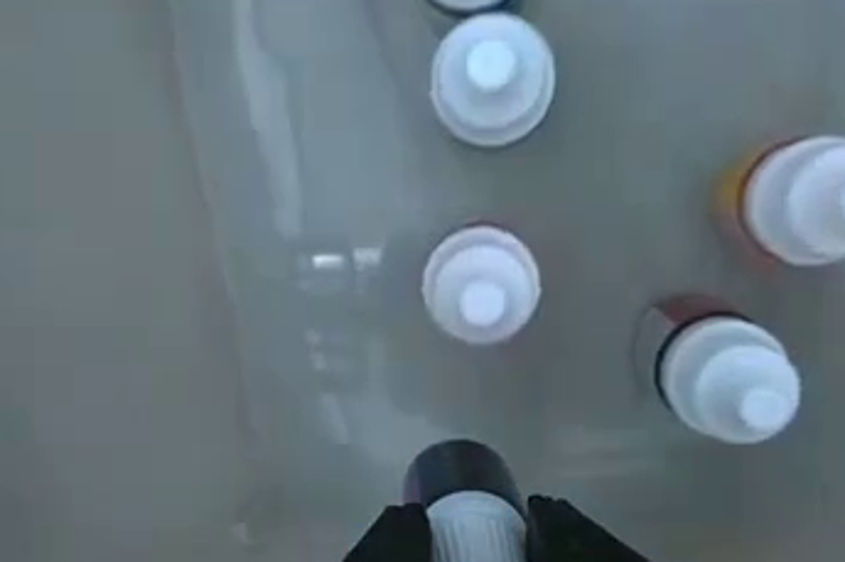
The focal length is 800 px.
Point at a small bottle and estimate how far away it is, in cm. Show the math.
Position in the image: (811, 200)
Opposite edges: (811, 138), (811, 263)
Size in the image = 263 − 138 = 125 px
Real size ≈ 1.8 cm
Depth = focal length × real size / size in the image = 800 × 1.8 / 125 = 11.5 cm
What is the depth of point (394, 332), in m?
0.161
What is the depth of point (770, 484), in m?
0.159
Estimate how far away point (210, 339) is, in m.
0.167
